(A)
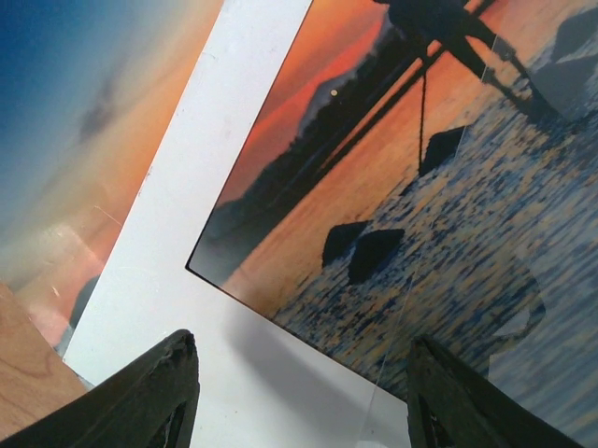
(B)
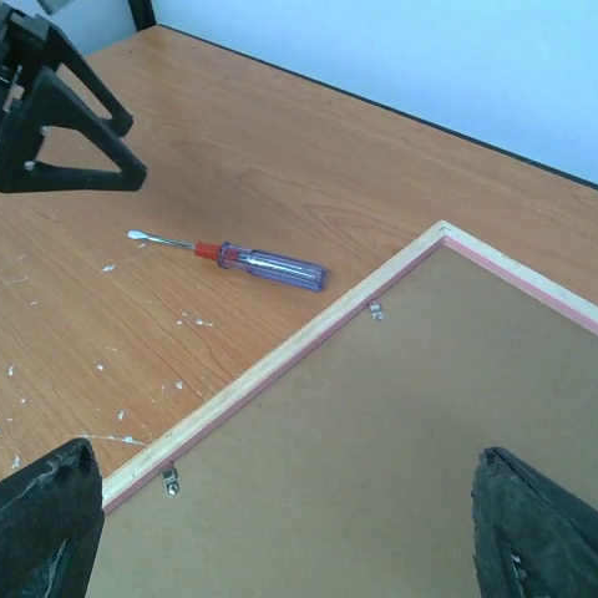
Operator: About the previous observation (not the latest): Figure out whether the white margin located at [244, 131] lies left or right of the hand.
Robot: left
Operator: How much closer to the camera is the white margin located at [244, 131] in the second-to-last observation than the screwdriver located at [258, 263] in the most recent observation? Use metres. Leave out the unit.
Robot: 0.31
